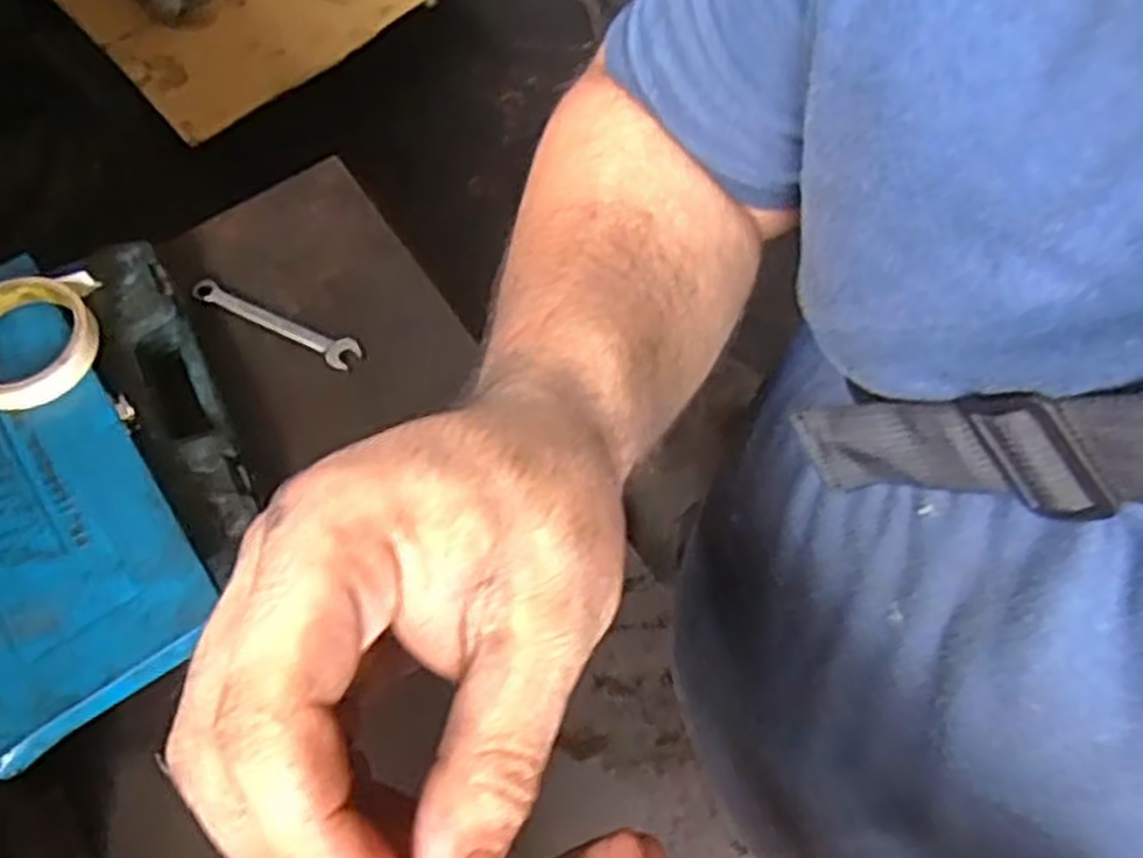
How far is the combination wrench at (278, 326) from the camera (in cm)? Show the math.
Edge pixels: (192, 290), (362, 360)
True size parallel to the image plane ≈ 14.2 cm
Size in the image = √((362 − 192)² + (360 − 290)²) = 184 px
Focal length ≈ 920 px
Distance from the camera = focal length × true size ÷ size in the image = 920 × 14.2 ÷ 184 = 71.0 cm
